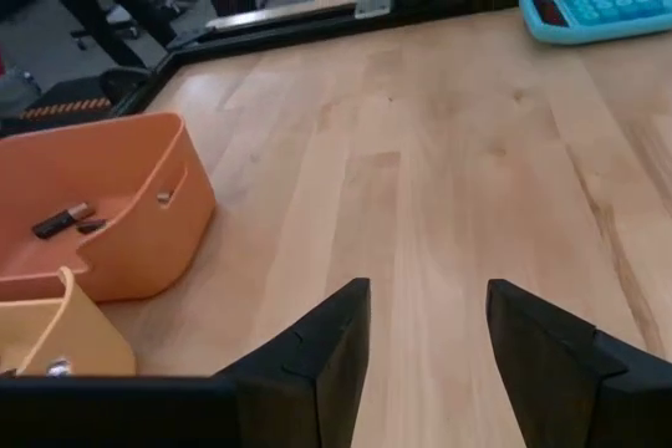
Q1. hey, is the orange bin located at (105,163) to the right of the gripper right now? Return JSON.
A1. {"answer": false}

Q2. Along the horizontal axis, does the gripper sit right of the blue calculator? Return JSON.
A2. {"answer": false}

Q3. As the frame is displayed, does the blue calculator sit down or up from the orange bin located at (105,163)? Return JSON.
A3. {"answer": "up"}

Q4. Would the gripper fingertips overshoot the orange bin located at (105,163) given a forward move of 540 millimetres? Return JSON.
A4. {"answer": true}

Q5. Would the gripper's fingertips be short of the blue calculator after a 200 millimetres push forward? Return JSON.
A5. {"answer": true}

